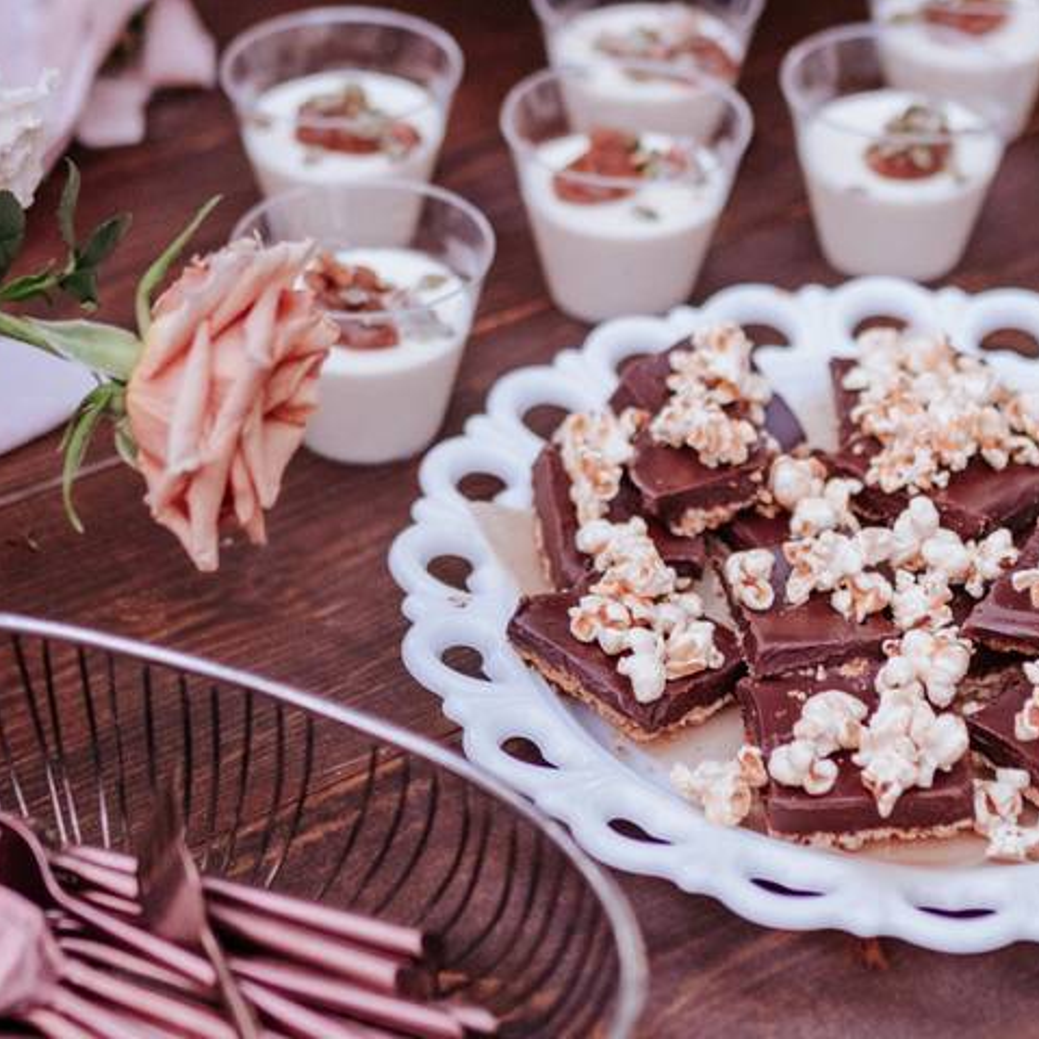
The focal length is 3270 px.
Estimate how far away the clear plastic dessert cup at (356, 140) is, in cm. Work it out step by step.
Endpoints: (219, 75), (463, 75)
Physical size ≈ 7.8 cm
Apparent size = 463 − 219 = 244 px
Distance from the camera = focal length × physical size / apparent size = 3270 × 7.8 / 244 = 104.5 cm
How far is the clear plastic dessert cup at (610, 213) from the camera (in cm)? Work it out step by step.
Endpoints: (560, 75), (562, 311)
Physical size ≈ 7.1 cm
Apparent size = √((562 − 560)² + (311 − 75)²) = 236 px
Distance from the camera = focal length × physical size / apparent size = 3270 × 7.1 / 236 = 98.4 cm
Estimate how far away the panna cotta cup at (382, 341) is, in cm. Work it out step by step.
Endpoints: (365, 183), (365, 465)
Physical size ≈ 8.1 cm
Apparent size = 465 − 183 = 282 px
Distance from the camera = focal length × physical size / apparent size = 3270 × 8.1 / 282 = 93.9 cm
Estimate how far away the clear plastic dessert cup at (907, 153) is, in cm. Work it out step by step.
Endpoints: (866, 23), (866, 276)
Physical size ≈ 7.8 cm
Apparent size = 276 − 23 = 253 px
Distance from the camera = focal length × physical size / apparent size = 3270 × 7.8 / 253 = 100.8 cm
